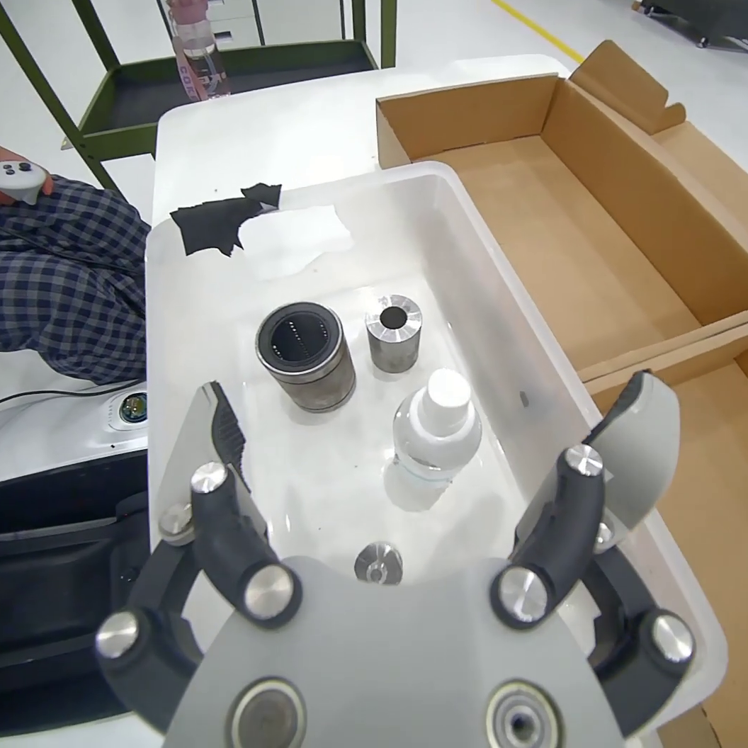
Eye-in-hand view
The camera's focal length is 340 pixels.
> Compute the depth of the small steel cylinder @ (396, 320) in camera coordinates. Roughly is fine. Reply in plain English.
About 228 mm from the camera.
> Next: overall length of the small steel cylinder @ (396, 320). Roughly is fine. Reply in plain English.
My estimate is 56 mm.
> Determine whether the small steel cylinder @ (396, 320) is narrower than 60 mm. Answer yes or no.
yes
